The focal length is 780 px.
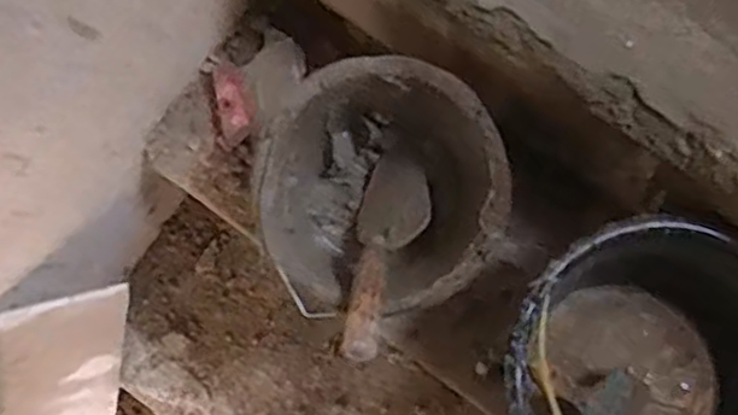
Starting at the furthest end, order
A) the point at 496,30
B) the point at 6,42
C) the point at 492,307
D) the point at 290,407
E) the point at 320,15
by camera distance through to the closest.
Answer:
the point at 290,407
the point at 320,15
the point at 492,307
the point at 496,30
the point at 6,42

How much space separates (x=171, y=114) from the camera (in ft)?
3.238

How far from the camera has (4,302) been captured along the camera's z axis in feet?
3.014

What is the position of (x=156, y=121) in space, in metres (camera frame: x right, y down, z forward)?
(-0.265, -0.107, 0.976)

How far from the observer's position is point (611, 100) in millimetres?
718

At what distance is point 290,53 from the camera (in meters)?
0.945

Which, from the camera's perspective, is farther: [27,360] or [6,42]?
[27,360]

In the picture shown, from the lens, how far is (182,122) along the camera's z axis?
0.988m

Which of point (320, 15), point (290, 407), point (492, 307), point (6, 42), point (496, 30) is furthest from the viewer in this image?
point (290, 407)

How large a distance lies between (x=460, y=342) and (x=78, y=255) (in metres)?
0.500

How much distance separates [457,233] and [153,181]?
1.616 feet

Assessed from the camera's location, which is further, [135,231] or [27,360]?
[135,231]

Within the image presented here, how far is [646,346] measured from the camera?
83.8 centimetres

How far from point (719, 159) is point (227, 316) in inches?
28.81

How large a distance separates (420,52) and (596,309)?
0.342 metres

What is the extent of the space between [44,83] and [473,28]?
41.2 centimetres

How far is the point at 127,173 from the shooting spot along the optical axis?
98.8 centimetres

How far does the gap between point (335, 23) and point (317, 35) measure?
2.9 cm

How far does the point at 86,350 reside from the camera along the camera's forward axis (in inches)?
41.06

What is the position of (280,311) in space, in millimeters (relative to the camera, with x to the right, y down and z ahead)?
(-132, 156, 1169)

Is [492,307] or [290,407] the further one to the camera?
[290,407]

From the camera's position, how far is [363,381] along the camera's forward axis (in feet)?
3.715

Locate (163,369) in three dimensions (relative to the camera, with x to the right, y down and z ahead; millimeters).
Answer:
(-304, 240, 1160)
